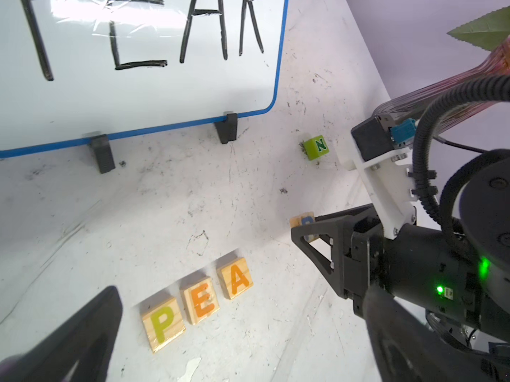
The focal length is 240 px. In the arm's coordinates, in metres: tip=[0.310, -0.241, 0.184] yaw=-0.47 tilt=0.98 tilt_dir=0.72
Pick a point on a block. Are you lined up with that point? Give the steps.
Block: at (164, 324)
Where the gripper would land if it went straight down: (160, 287)
Offset right in the picture ~ 0.004 m
Offset up in the picture ~ -0.027 m
Picture right, in the arm's axes = (cos(yaw), sin(yaw)) = (cos(-0.47), sin(-0.47)) = (0.892, -0.453)
Picture up, in the arm's axes = (-sin(yaw), cos(yaw)) = (0.453, 0.892)
Move = offset right * picture right + offset up * picture up = 0.004 * (0.892, -0.453) + (-0.027) * (0.453, 0.892) = (-0.009, -0.026) m
New position = tip + move = (0.310, -0.241) + (-0.009, -0.026) = (0.301, -0.267) m
Length of the move = sqrt((-0.009)**2 + (-0.026)**2) = 0.028 m
Lined up (within 0.02 m)? 0.028 >= 0.02, so no
